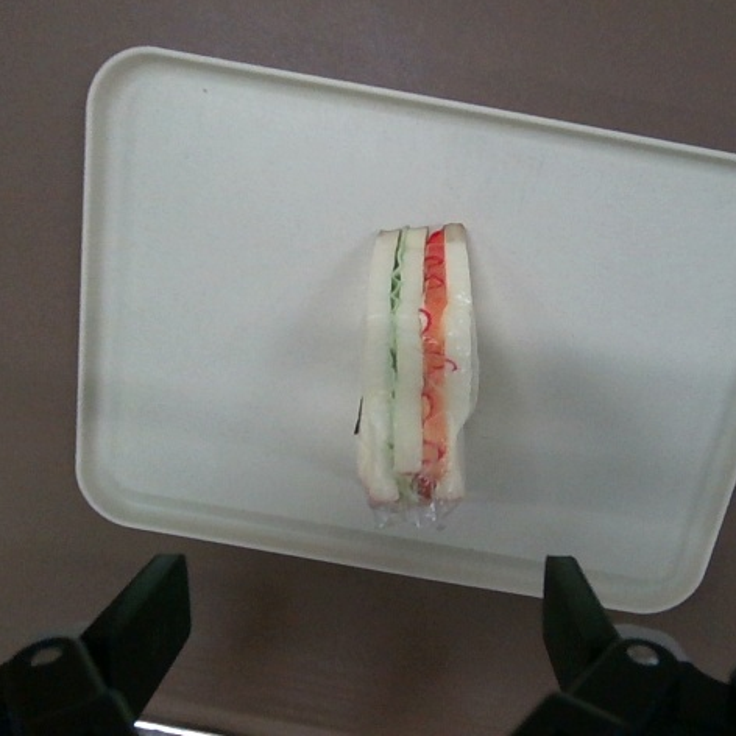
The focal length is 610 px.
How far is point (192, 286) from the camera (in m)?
0.334
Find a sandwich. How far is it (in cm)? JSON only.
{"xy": [417, 367], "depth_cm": 26.3}
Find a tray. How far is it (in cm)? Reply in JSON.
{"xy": [192, 268], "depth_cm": 33.2}
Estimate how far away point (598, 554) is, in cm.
36.7
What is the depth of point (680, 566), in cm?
36.6
